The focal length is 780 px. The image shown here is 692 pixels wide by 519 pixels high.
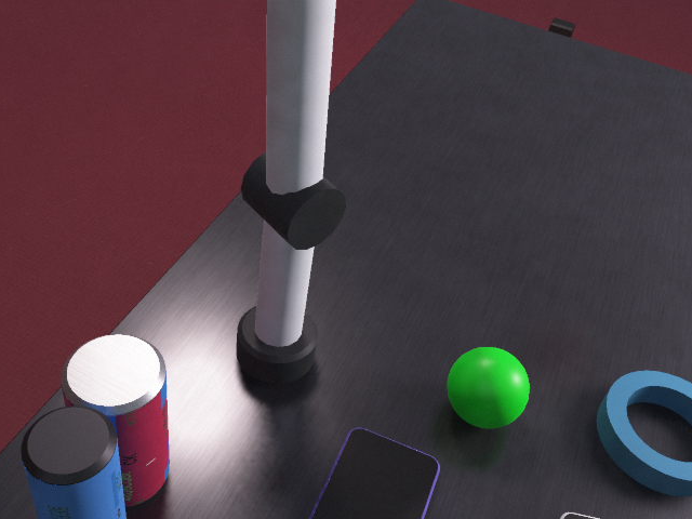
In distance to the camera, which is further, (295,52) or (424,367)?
(424,367)

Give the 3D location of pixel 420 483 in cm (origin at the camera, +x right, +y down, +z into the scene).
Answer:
(5.7, 17.3, 59.9)

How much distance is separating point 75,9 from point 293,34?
2178 millimetres

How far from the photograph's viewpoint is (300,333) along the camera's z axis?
0.651 metres

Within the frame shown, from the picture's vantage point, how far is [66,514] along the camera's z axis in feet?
1.475

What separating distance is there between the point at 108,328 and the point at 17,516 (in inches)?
38.11

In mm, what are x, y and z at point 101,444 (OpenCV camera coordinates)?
(-141, 107, 444)

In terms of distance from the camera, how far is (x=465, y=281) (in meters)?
0.783

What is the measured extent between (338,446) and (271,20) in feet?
1.113

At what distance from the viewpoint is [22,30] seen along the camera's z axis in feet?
7.328

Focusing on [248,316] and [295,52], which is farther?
[248,316]

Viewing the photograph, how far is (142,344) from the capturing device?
1.692 ft

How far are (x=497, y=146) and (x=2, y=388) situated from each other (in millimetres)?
955

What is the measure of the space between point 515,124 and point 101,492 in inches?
29.01

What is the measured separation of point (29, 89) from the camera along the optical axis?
2.026 meters

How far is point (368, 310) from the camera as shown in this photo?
735 millimetres

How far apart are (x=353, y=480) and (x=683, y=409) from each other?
0.310 meters

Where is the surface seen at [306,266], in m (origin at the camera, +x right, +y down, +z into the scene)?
(-0.030, 0.005, 0.590)

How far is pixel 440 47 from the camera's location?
1141 millimetres

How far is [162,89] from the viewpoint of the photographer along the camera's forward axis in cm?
211.0
